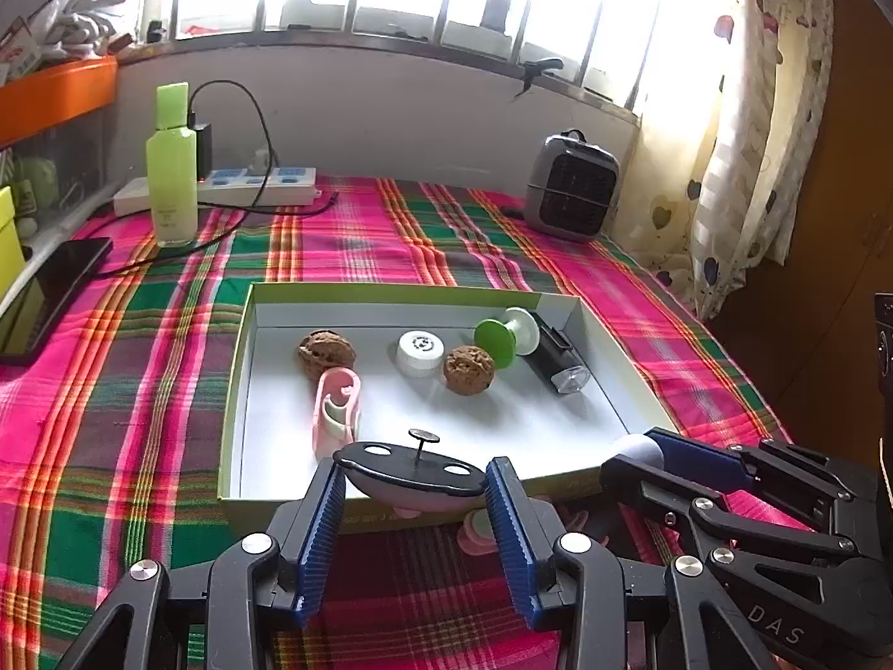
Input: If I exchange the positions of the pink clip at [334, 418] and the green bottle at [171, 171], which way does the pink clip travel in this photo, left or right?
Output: left
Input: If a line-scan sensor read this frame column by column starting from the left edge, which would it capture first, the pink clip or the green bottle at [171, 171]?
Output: the green bottle
